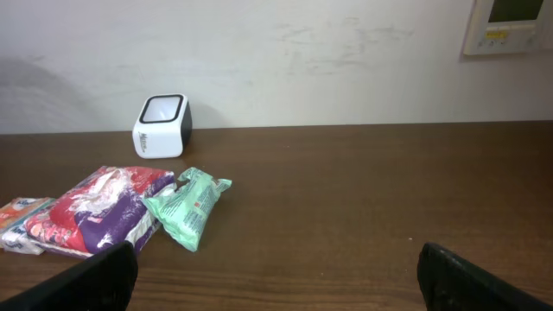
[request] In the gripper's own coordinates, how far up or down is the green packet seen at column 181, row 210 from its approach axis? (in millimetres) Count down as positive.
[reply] 126
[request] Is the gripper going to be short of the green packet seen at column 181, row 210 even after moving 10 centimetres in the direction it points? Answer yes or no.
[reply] Yes.
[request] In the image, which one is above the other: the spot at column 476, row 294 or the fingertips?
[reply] The fingertips.
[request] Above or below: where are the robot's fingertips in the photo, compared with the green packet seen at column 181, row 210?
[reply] Below.
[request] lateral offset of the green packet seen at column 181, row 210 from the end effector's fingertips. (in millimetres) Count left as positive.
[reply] 110
